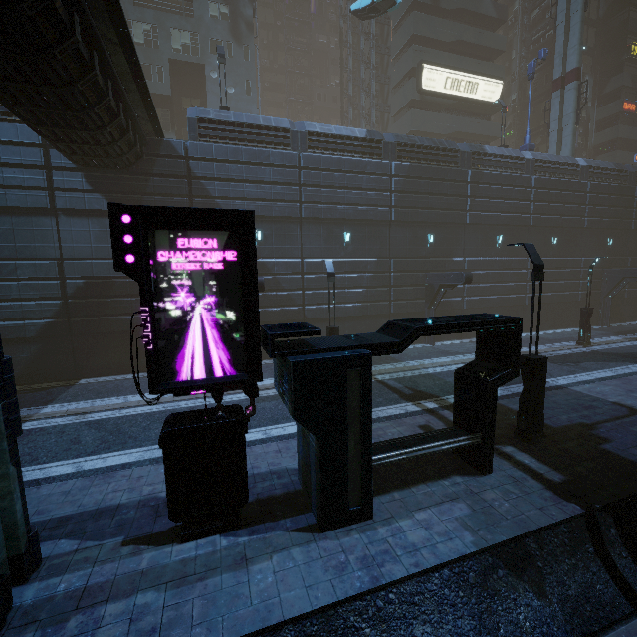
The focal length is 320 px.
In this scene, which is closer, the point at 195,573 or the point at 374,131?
the point at 195,573

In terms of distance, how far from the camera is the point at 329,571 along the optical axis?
208 inches

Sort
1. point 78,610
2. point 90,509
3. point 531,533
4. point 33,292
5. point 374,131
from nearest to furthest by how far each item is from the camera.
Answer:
1. point 78,610
2. point 531,533
3. point 90,509
4. point 33,292
5. point 374,131

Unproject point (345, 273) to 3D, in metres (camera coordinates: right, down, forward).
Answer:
(1.73, -2.86, 20.11)

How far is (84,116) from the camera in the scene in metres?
10.3

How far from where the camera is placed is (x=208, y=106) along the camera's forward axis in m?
29.1

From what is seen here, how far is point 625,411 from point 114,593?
15.0 metres

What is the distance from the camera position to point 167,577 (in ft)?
17.2

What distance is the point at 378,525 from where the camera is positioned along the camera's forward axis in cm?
624

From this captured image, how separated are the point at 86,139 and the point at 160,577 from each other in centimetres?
1435

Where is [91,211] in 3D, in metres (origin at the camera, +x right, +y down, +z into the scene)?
(-11.05, -5.20, 15.47)

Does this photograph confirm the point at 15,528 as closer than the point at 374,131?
Yes

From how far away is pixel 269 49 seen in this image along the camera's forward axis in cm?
5300

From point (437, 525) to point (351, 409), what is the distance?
9.38 ft

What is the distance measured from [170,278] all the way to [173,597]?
505cm

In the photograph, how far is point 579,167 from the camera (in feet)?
84.5

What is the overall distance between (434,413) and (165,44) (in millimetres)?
35993

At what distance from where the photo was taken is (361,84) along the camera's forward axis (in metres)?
37.3

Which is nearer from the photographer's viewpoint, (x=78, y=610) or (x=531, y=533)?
(x=78, y=610)

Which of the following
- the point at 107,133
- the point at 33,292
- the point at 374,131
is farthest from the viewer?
the point at 374,131

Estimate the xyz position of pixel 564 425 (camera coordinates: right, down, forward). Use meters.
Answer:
(7.79, 3.39, 10.08)

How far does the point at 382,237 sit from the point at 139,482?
17983mm

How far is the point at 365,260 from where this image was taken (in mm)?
20203
